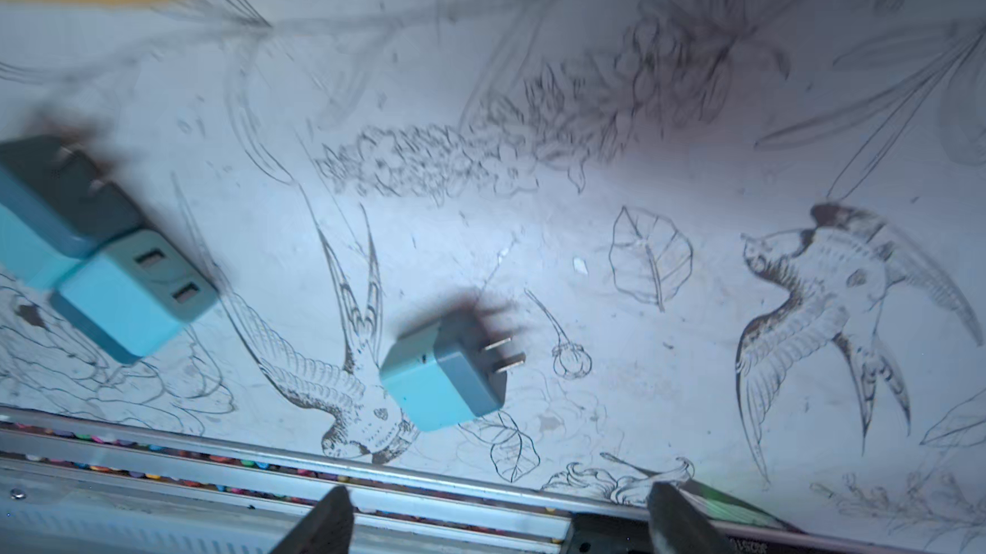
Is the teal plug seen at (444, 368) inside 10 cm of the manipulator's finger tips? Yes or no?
Yes.
